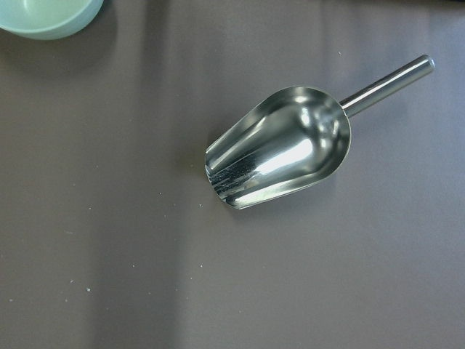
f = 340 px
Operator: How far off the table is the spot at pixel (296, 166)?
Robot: 0.9 inches
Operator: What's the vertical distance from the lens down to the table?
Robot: 14.1 inches
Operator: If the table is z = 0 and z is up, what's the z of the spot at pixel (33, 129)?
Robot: 0.0 inches
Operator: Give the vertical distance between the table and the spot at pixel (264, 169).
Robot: 0.8 inches
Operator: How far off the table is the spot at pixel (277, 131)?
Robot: 1.0 inches
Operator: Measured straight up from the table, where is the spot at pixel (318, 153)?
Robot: 1.1 inches
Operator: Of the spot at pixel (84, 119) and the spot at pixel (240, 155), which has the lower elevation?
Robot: the spot at pixel (84, 119)
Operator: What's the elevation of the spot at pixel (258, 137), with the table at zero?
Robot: 1.0 inches
